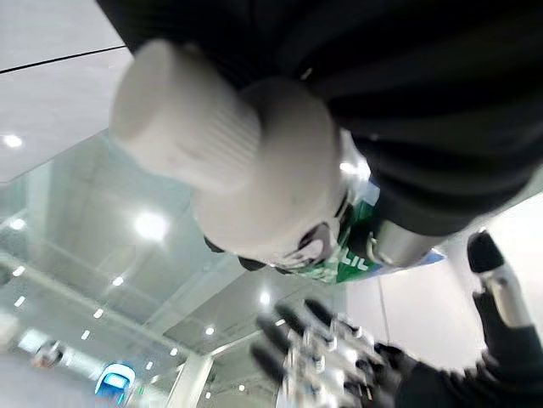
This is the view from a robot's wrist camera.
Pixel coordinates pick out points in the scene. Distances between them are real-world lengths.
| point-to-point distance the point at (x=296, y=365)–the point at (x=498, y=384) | 105 mm |
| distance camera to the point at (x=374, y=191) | 96 mm |
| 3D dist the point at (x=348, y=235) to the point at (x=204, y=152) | 70 mm |
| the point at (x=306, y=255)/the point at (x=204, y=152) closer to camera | the point at (x=204, y=152) |
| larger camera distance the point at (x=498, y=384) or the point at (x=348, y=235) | the point at (x=498, y=384) |
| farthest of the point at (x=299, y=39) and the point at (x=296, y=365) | the point at (x=296, y=365) |
